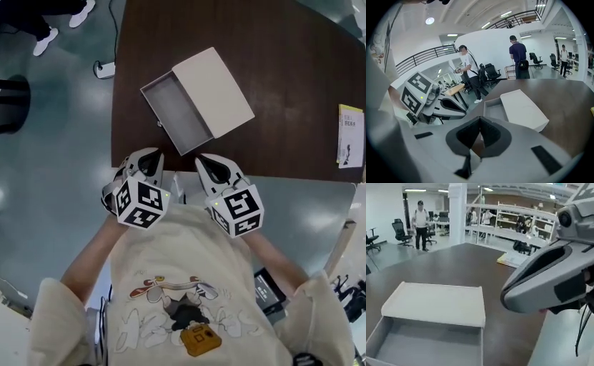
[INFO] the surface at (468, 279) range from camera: 59.7 cm
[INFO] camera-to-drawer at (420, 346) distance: 23.8 cm
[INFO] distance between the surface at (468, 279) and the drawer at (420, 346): 39.5 cm
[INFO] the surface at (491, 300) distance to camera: 47.6 cm
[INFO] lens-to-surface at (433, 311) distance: 26.5 cm
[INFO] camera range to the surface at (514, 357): 27.4 cm
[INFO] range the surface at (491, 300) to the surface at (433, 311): 25.9 cm
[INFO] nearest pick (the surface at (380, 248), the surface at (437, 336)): the surface at (437, 336)
